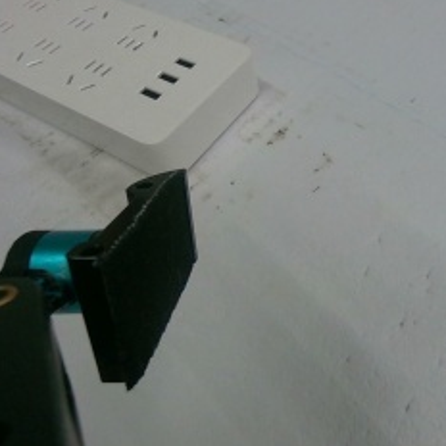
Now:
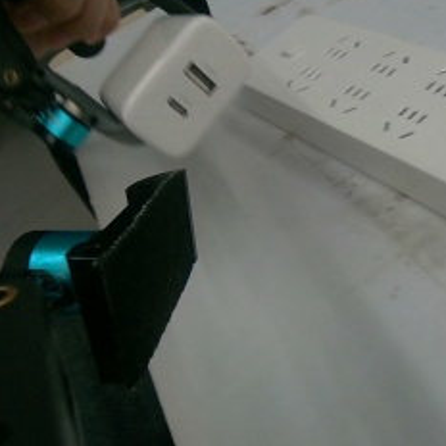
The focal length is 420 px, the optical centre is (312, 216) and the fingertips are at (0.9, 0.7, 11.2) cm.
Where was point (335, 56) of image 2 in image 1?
[32, 8]
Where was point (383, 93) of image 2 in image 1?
[74, 46]
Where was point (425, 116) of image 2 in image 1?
[110, 68]
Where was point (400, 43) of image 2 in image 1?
out of view
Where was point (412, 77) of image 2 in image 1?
[107, 32]
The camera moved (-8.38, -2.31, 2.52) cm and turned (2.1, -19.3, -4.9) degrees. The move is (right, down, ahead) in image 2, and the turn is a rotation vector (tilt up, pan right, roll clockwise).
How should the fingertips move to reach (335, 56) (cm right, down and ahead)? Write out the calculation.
Match in image 1: (32, 8)
Lens distortion: small
Corrected for the turn = (32, 8) rotated by (-2.1, 19.3, 4.9) degrees = (221, 39)
Parallax in x = 221 - 335 = -114 px
Pixels from centre = 221 - 312 = -91 px
Depth = (focal length * move right - pixels from centre * move ahead) / parallax = (420 * (-8.38) - (-91) * 2.52) / (-114) = (-3519.6 - (-229.32)) / (-114) = -3290.28 / (-114) = 28.9 cm
Right of the camera = (x - centre x) * depth / focal length = (335 - 312) * 28.9 / 420 = 1.6 cm
Down from the camera = (y - centre y) * depth / focal length = (56 - 216) * 28.9 / 420 = -11.0 cm
Offset = (right, down, depth) - fingertips = (1.6, -11.0, 28.9) - (0.9, 0.7, 11.2) = (0.7, -11.7, 17.7) cm
Between the fingers? no
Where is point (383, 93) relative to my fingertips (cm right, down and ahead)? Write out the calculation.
Match in image 1: (74, 46)
Lens distortion: small
Corrected for the turn = (74, 46) rotated by (-2.1, 19.3, 4.9) degrees = (250, 70)
Parallax in x = 250 - 383 = -133 px
Pixels from centre = 250 - 312 = -62 px
Depth = (focal length * move right - pixels from centre * move ahead) / parallax = (420 * (-8.38) - (-62) * 2.52) / (-133) = (-3519.6 - (-156.24)) / (-133) = -3363.36 / (-133) = 25.3 cm
Right of the camera = (x - centre x) * depth / focal length = (383 - 312) * 25.3 / 420 = 4.3 cm
Down from the camera = (y - centre y) * depth / focal length = (93 - 216) * 25.3 / 420 = -7.4 cm
Offset = (right, down, depth) - fingertips = (4.3, -7.4, 25.3) - (0.9, 0.7, 11.2) = (3.4, -8.1, 14.1) cm
Between the fingers? no
